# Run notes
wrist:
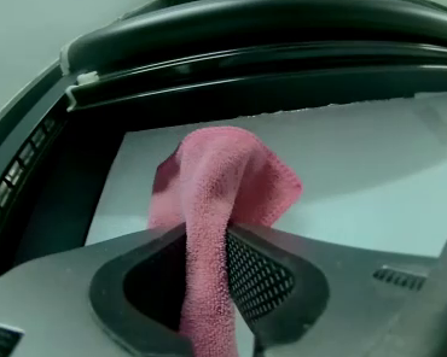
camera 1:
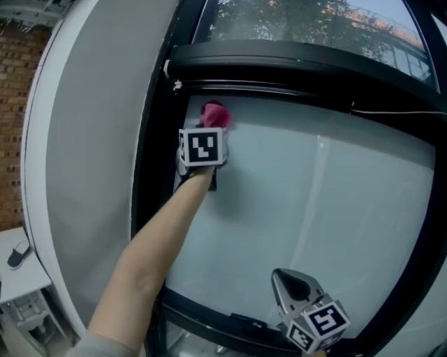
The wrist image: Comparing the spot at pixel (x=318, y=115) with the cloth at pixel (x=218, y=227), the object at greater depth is the spot at pixel (x=318, y=115).
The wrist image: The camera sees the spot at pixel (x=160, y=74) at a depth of 114 mm.
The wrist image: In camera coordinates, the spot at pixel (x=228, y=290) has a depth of 83 mm.
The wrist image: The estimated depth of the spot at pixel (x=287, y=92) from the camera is 159 mm.
